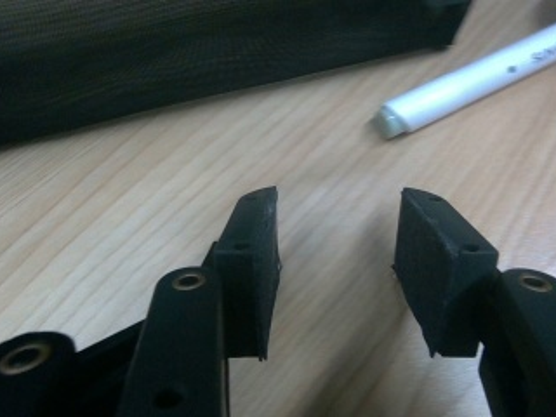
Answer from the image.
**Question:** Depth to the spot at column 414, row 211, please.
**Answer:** approx. 3.1 inches

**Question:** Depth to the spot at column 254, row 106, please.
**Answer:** approx. 5.5 inches

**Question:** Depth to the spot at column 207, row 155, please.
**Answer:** approx. 5.2 inches

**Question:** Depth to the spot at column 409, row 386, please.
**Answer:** approx. 3.7 inches

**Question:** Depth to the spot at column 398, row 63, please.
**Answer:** approx. 5.5 inches

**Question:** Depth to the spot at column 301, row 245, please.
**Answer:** approx. 4.5 inches

